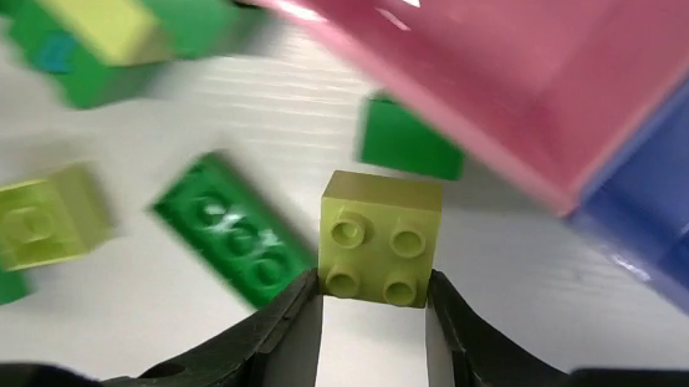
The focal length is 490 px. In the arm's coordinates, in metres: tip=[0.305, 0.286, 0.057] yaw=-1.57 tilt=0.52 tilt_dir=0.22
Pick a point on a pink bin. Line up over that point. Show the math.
Pink bin: pixel (535, 40)
Where the gripper would land: (373, 283)
Offset right in the picture: about 0.046 m
Offset up in the picture: about 0.069 m
Picture right, in the arm's axes = (cos(yaw), sin(yaw)) = (cos(-1.57), sin(-1.57)) = (0.001, -1.000)
Picture up, in the arm's axes = (-sin(yaw), cos(yaw)) = (1.000, 0.001)
Move = offset right * picture right + offset up * picture up = 0.046 * (0.001, -1.000) + 0.069 * (1.000, 0.001) = (0.069, -0.046) m
New position = tip + move = (0.305, 0.286) + (0.069, -0.046) = (0.374, 0.240) m
Distance to move = sqrt(0.069^2 + (-0.046)^2) = 0.083 m
Lined up before the move (within 0.02 m)? 0.083 >= 0.02, so no
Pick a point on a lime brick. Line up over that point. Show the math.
Lime brick: pixel (379, 220)
Where the gripper would land: (373, 283)
Offset right in the picture: about 0.004 m
Offset up in the picture: about 0.025 m
Picture right, in the arm's axes = (cos(yaw), sin(yaw)) = (cos(-1.57), sin(-1.57)) = (0.001, -1.000)
Picture up, in the arm's axes = (-sin(yaw), cos(yaw)) = (1.000, 0.001)
Move = offset right * picture right + offset up * picture up = 0.004 * (0.001, -1.000) + 0.025 * (1.000, 0.001) = (0.025, -0.004) m
New position = tip + move = (0.305, 0.286) + (0.025, -0.004) = (0.330, 0.282) m
Distance to move = sqrt(0.025^2 + (-0.004)^2) = 0.025 m
Lined up before the move (within 0.02 m)? 0.025 >= 0.02, so no
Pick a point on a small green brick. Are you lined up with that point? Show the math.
Small green brick: pixel (42, 220)
Where the gripper would land: (373, 283)
Offset right in the picture: about -0.126 m
Offset up in the picture: about 0.007 m
Picture right, in the arm's axes = (cos(yaw), sin(yaw)) = (cos(-1.57), sin(-1.57)) = (0.001, -1.000)
Picture up, in the arm's axes = (-sin(yaw), cos(yaw)) = (1.000, 0.001)
Move = offset right * picture right + offset up * picture up = -0.126 * (0.001, -1.000) + 0.007 * (1.000, 0.001) = (0.007, 0.126) m
New position = tip + move = (0.305, 0.286) + (0.007, 0.126) = (0.312, 0.412) m
Distance to move = sqrt(0.007^2 + 0.126^2) = 0.126 m
Lined up (within 0.02 m)? 0.126 >= 0.02, so no
